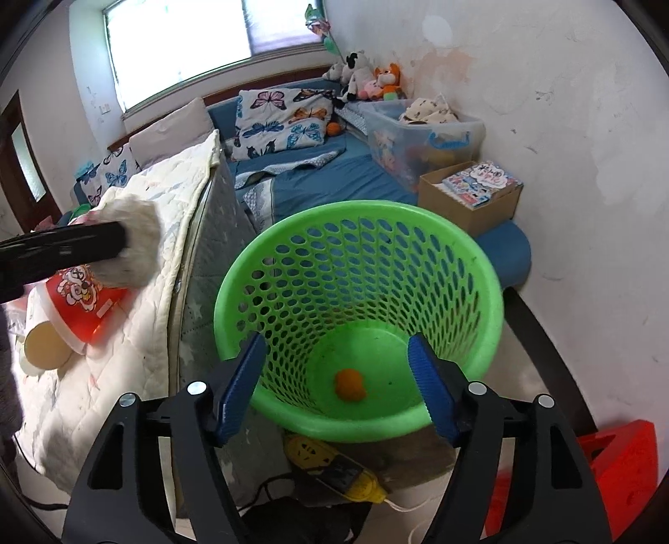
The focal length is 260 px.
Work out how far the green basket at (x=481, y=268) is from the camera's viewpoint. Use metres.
0.220 m

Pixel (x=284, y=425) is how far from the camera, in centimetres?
15.1 cm

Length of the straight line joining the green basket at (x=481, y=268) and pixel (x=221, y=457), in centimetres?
28.4 cm

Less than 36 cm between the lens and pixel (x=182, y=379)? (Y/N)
Y

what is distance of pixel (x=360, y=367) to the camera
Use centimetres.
41.4 cm

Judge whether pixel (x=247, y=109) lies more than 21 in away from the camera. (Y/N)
Y

